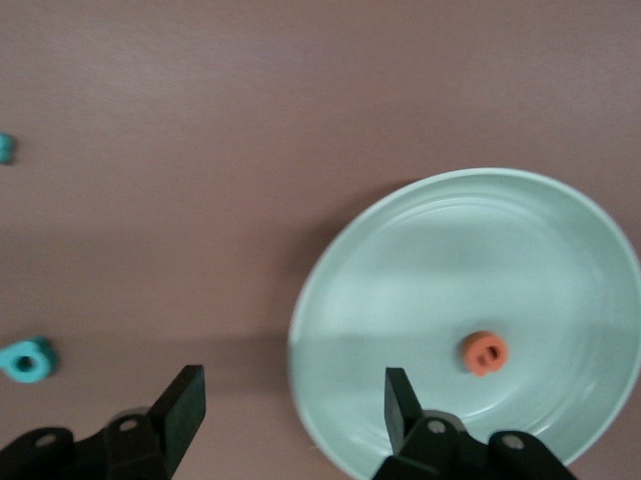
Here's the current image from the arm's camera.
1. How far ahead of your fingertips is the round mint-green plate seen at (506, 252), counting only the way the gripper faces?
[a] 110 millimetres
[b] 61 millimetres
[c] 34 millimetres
[b]
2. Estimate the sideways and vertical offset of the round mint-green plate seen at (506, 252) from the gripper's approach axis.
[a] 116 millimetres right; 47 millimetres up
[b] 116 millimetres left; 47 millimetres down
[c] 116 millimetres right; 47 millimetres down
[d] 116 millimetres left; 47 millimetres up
[a]
